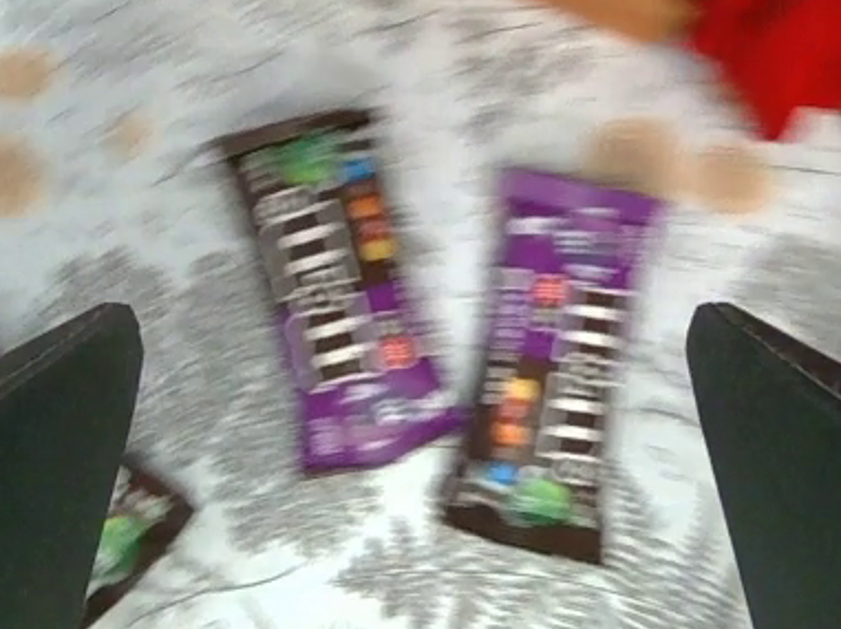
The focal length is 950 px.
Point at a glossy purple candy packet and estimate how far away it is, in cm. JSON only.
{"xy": [378, 404], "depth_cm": 33.3}
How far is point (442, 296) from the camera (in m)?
0.357
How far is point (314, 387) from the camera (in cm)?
33.0
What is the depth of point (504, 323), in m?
0.341
